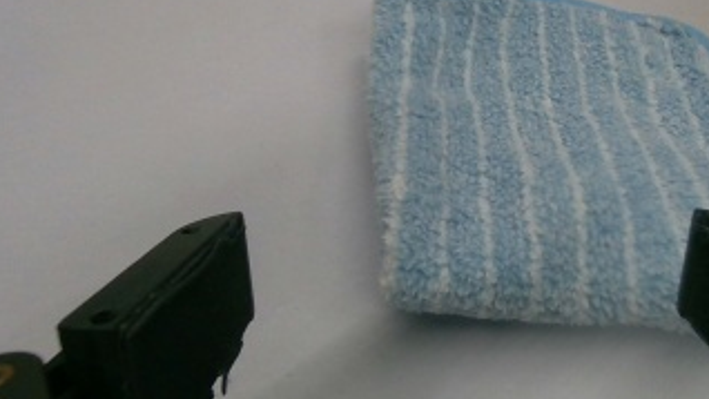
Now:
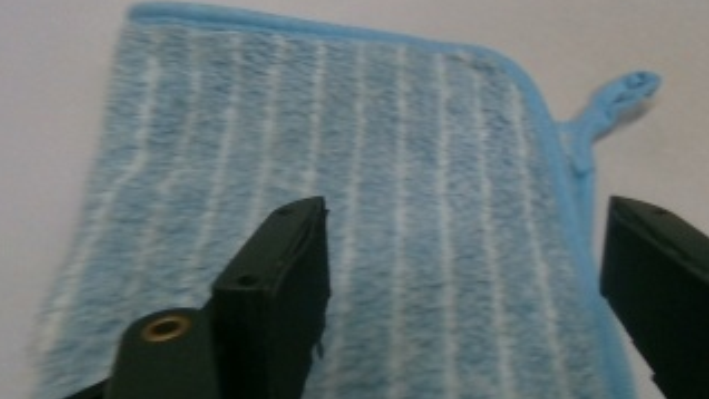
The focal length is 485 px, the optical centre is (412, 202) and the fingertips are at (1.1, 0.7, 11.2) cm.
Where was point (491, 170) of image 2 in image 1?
[695, 109]
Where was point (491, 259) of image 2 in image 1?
out of view
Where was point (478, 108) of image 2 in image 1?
[671, 63]
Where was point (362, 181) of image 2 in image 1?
[593, 109]
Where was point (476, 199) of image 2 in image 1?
[688, 130]
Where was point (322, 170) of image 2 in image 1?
[556, 100]
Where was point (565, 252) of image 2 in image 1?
out of view
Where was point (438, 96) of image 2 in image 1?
[638, 52]
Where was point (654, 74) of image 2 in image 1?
out of view
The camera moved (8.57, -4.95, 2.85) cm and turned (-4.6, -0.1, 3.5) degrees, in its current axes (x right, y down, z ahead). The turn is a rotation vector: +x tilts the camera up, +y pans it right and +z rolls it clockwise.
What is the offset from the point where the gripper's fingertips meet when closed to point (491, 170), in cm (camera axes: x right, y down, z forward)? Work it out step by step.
Same point in image 1: (695, 109)
Lens distortion: small
Without the rotation = (695, 109) rotated by (4.6, 0.1, -3.5) degrees = (694, 50)
Disparity in x = 694 - 491 = 203 px
Pixels from centre = 694 - 412 = 282 px
Depth = (focal length × move right - pixels from centre × move ahead) / disparity = (485 × 8.57 - 282 × 2.85) / 203 = (4156.45 - 803.7) / 203 = 3352.75 / 203 = 16.5 cm
Right of the camera = (x - centre x) × depth / focal length = (491 - 412) × 16.5 / 485 = 2.7 cm
Down from the camera = (y - centre y) × depth / focal length = (170 - 202) × 16.5 / 485 = -1.1 cm
Offset = (right, down, depth) - fingertips = (2.7, -1.1, 16.5) - (1.1, 0.7, 11.2) = (1.6, -1.8, 5.3) cm
If I closed now, would that point be between the fingertips? no
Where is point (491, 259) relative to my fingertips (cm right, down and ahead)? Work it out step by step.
Same point in image 1: out of view, so can't triangulate
Estimated depth ≈ 15.1 cm
Right of the camera = (x - centre x) × depth / focal length = (491 - 412) × 15.1 / 485 = 2.5 cm
Down from the camera = (y - centre y) × depth / focal length = (259 - 202) × 15.1 / 485 = 1.8 cm
Offset = (right, down, depth) - fingertips = (2.5, 1.8, 15.1) - (1.1, 0.7, 11.2) = (1.4, 1.1, 3.9) cm
If I closed now, would that point be between the fingertips? no
